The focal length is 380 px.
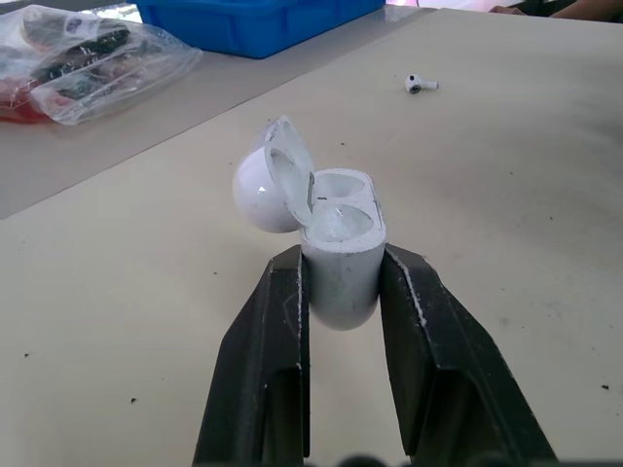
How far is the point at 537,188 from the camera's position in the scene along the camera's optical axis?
0.738 feet

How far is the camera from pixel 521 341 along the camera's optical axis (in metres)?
0.148

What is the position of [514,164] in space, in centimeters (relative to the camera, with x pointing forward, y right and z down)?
(24.5, 13.0, -4.4)

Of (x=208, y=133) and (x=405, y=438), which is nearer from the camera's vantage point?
(x=405, y=438)

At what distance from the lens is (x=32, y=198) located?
23.5 cm

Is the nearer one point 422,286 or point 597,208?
point 422,286

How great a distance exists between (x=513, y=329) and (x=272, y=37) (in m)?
0.409

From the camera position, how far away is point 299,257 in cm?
8.4

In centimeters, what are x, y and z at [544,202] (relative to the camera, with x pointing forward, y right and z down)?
(21.4, 13.1, -1.7)

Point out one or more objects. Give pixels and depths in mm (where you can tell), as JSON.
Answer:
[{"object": "clear plastic bag", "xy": [77, 59]}, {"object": "glossy white earbud case", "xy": [342, 263], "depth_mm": 81}]

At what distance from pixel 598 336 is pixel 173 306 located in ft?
0.570

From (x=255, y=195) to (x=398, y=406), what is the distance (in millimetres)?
51

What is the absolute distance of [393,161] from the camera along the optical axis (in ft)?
0.831

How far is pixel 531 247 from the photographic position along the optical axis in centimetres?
18.8

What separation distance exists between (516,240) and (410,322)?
5.94 inches

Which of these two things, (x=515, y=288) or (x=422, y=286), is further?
(x=515, y=288)

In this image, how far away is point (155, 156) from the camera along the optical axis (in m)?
0.273

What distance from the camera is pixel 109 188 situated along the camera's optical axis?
24.2cm
